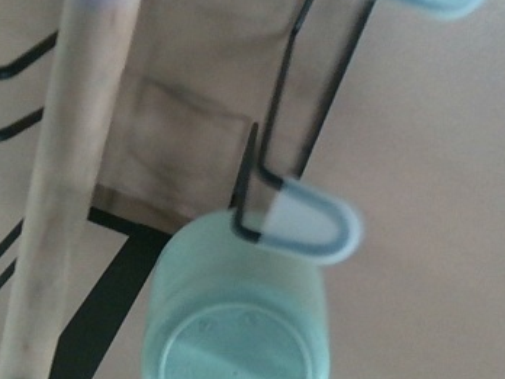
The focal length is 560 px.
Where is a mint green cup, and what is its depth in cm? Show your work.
Position in the image: (234, 343)
Opposite edges: (145, 333), (327, 333)
Apparent size = 327 − 145 = 182 px
Physical size ≈ 5.6 cm
Depth = focal length × physical size / apparent size = 560 × 5.6 / 182 = 17.2 cm
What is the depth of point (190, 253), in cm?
19.7
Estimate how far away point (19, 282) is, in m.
0.13
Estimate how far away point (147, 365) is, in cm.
17.5
